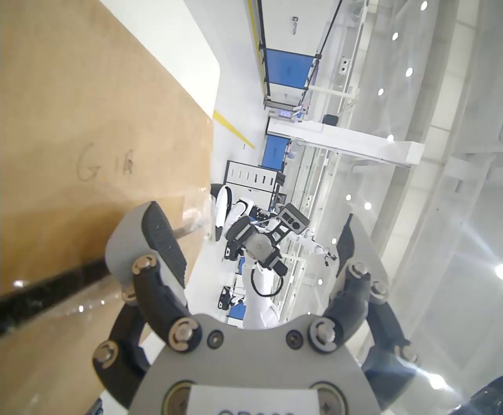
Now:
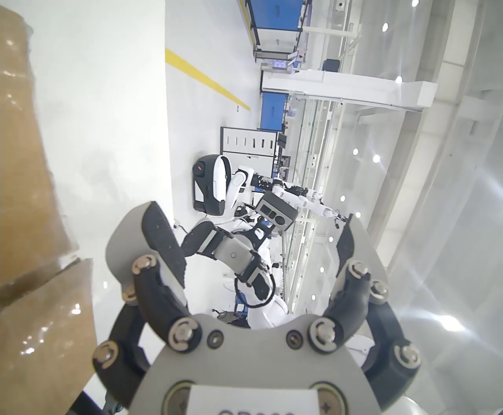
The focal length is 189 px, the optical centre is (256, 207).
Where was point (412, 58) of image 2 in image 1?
[403, 121]
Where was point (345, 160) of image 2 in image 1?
[338, 204]
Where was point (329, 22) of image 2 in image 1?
[332, 83]
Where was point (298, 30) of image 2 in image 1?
[304, 88]
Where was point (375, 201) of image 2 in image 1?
hidden
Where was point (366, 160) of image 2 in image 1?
[357, 206]
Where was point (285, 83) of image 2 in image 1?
[288, 129]
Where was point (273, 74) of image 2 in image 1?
[278, 121]
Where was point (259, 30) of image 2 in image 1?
[271, 84]
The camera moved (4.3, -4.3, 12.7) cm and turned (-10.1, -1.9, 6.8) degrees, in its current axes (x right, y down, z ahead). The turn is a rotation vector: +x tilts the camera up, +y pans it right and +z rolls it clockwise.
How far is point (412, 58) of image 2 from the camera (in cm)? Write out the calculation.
Match in image 1: (403, 121)
Lens distortion: too large to triangulate
Depth ≈ 369.8 cm
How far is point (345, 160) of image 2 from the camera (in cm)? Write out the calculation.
Match in image 1: (338, 204)
Lens distortion: small
Without the rotation = (338, 204) rotated by (10.1, 1.9, -6.8) degrees = (345, 159)
Shift in y = 159 - 160 = -1 px, too small to triangulate
Depth ≈ 589.0 cm
